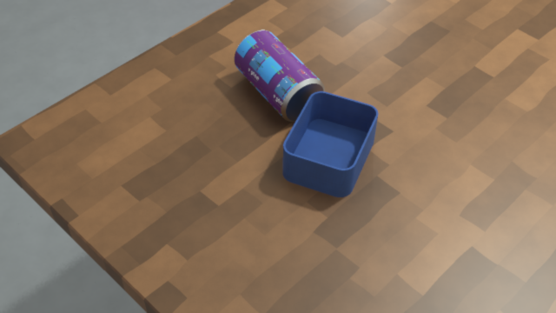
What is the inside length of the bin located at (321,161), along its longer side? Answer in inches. 4.3
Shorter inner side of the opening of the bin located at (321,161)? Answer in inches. 3.3
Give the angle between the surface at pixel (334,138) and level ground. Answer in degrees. 0
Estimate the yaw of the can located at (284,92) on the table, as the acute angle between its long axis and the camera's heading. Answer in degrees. 34
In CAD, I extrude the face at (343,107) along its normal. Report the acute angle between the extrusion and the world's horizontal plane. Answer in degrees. 0
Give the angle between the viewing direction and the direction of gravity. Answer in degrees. 42
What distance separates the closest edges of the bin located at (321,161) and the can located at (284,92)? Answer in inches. 0.2
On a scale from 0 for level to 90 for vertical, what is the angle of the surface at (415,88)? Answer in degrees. 0
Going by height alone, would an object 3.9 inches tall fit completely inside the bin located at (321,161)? no
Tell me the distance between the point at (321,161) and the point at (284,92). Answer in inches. 3.8
